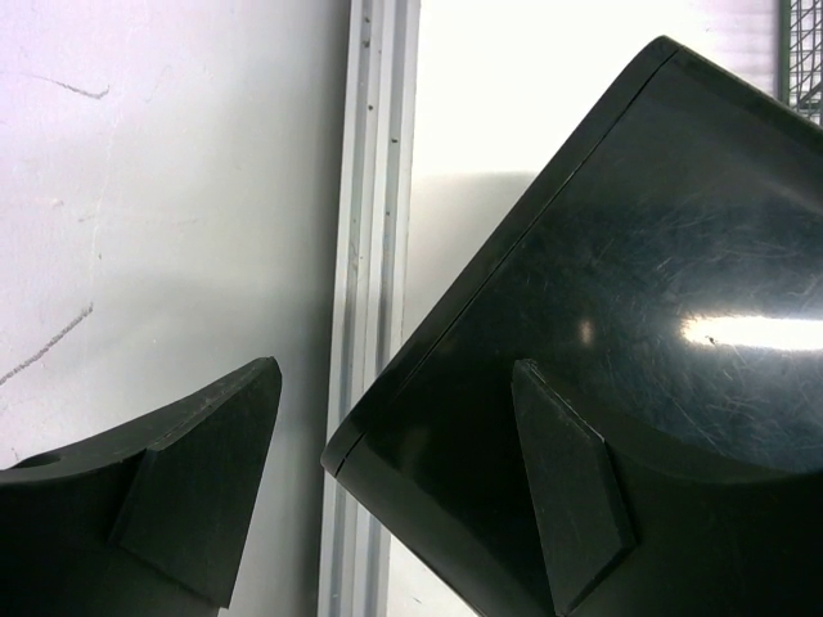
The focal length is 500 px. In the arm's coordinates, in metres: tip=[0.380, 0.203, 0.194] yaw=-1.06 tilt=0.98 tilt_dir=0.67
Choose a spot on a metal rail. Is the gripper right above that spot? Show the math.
Metal rail: pixel (374, 193)
Where the gripper would land: (402, 370)
Gap right in the picture ≈ -0.082 m
Gap up in the picture ≈ 0.131 m
Picture right, in the arm's axes = (cos(yaw), sin(yaw)) = (cos(-1.06), sin(-1.06)) = (0.489, -0.872)
Picture up, in the arm's axes = (-sin(yaw), cos(yaw)) = (0.872, 0.489)
Move = gap right × picture right + gap up × picture up = -0.082 × (0.489, -0.872) + 0.131 × (0.872, 0.489) = (0.074, 0.136) m
New position = tip + move = (0.380, 0.203) + (0.074, 0.136) = (0.454, 0.339) m
Length of the move = √(0.074² + 0.136²) = 0.155 m
Lined up (within 0.02 m)? 0.155 ≥ 0.02, so no
